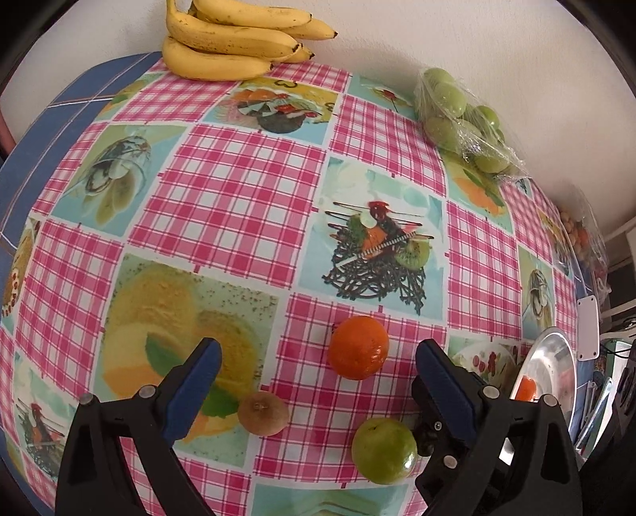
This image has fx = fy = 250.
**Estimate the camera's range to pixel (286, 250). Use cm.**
15.8 cm

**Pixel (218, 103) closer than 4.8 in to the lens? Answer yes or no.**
no

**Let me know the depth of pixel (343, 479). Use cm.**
11.9 cm

